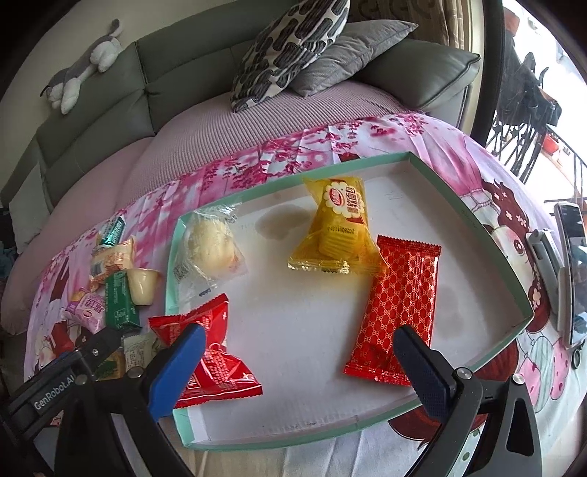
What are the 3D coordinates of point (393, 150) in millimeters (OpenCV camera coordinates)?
(142, -160, 285)

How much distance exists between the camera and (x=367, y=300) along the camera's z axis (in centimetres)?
17.4

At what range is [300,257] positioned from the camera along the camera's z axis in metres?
0.170

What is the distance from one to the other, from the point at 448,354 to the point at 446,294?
52 millimetres

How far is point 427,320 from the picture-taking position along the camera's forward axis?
144 millimetres

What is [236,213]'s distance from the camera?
0.246 m

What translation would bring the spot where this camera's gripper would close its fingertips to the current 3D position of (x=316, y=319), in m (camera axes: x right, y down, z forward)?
(0.014, 0.011, 0.045)

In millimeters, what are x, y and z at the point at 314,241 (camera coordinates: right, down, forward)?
(13, -14, 175)

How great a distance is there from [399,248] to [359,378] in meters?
0.110

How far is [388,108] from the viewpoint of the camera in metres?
0.399

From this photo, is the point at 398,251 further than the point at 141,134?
No

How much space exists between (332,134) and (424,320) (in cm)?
31.0

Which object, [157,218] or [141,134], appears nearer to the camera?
[157,218]

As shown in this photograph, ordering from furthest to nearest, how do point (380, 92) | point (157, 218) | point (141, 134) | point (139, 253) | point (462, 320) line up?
point (141, 134) → point (380, 92) → point (157, 218) → point (139, 253) → point (462, 320)

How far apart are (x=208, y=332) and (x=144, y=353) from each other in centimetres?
9.3

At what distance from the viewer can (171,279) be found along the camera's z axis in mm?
189

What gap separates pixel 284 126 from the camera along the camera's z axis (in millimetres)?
372

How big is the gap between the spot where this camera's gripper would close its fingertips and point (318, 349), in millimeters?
47

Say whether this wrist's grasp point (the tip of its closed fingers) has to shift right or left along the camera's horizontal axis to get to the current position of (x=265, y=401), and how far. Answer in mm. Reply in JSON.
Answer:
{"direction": "left", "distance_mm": 25}

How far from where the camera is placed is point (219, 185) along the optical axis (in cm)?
29.9

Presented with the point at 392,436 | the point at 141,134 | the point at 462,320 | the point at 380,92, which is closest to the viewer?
the point at 392,436

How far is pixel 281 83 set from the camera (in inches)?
15.91

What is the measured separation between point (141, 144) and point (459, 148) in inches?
39.59

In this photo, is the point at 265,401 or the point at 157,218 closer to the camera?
the point at 265,401

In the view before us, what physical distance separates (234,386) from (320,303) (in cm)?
9.3

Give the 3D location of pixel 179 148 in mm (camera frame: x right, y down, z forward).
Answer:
(-260, -244, 405)

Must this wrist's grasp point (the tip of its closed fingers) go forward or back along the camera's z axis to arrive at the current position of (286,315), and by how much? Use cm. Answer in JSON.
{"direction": "forward", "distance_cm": 5.1}
